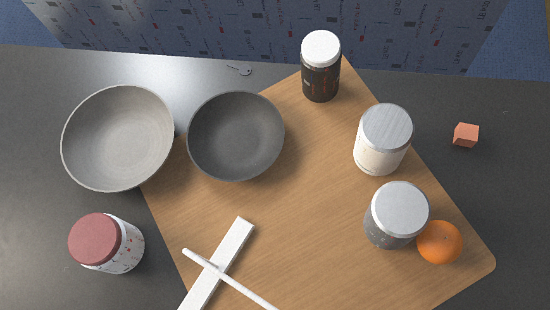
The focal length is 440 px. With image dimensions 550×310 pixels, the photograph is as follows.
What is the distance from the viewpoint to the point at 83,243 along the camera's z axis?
58.3 centimetres

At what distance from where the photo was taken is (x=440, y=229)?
1.930 feet

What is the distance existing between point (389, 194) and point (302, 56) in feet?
0.77

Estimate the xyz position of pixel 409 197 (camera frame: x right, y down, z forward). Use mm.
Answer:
(169, 53, 550)

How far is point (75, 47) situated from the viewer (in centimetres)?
150.0

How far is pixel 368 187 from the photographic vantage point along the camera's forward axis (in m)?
0.67

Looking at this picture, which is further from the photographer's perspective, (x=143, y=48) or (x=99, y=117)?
(x=143, y=48)

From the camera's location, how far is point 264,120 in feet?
2.35

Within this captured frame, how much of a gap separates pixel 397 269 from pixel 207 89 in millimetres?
424

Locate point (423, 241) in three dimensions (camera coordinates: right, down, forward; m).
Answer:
(0.201, 0.118, 0.594)

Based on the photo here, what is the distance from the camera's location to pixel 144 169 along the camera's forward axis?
27.82 inches

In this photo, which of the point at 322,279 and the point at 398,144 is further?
the point at 322,279

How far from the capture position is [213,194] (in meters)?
0.69

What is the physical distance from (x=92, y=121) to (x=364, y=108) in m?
0.45

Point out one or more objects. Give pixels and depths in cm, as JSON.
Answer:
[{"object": "jar", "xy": [320, 65], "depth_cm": 62.0}, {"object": "bowl", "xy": [235, 135], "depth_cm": 71.7}, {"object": "block", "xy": [466, 134], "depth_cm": 66.2}]

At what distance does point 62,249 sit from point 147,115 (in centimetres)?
25.0

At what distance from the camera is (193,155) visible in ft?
2.25
